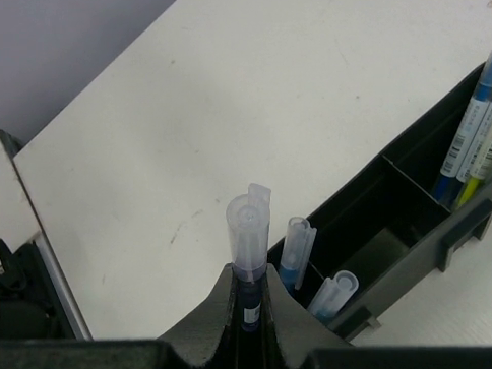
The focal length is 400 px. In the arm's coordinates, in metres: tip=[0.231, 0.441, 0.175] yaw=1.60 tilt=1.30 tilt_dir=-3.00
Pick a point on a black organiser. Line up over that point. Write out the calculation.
Black organiser: pixel (383, 230)
Where the gripper would land: (337, 325)
Gap right in the picture ≈ 0.041 m
Gap up in the picture ≈ 0.063 m
Picture right, in the arm's axes = (cos(yaw), sin(yaw)) = (cos(1.60), sin(1.60)) = (-0.029, 1.000)
Picture up, in the arm's axes = (-sin(yaw), cos(yaw)) = (-1.000, -0.029)
Move = gap right × picture right + gap up × picture up = 0.041 × (-0.029, 1.000) + 0.063 × (-1.000, -0.029) = (-0.064, 0.039) m
New position = tip + move = (0.231, 0.441) + (-0.064, 0.039) = (0.167, 0.480) m
Length of the move = √((-0.064)² + 0.039²) = 0.075 m
Lined up to begin with (within 0.02 m)? 0.075 ≥ 0.02, so no
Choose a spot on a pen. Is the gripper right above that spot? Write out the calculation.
Pen: pixel (300, 237)
Where the gripper would land: (337, 325)
Gap right in the picture ≈ 0.006 m (measured in the arm's xy plane; from this camera angle, the point appears left of the landing spot)
Gap up in the picture ≈ 0.028 m
Picture right, in the arm's axes = (cos(yaw), sin(yaw)) = (cos(1.60), sin(1.60)) = (-0.029, 1.000)
Picture up, in the arm's axes = (-sin(yaw), cos(yaw)) = (-1.000, -0.029)
Move = gap right × picture right + gap up × picture up = 0.006 × (-0.029, 1.000) + 0.028 × (-1.000, -0.029) = (-0.028, 0.005) m
New position = tip + move = (0.231, 0.441) + (-0.028, 0.005) = (0.203, 0.446) m
Length of the move = √((-0.028)² + 0.005²) = 0.028 m
Lined up (within 0.02 m)? 0.028 ≥ 0.02, so no
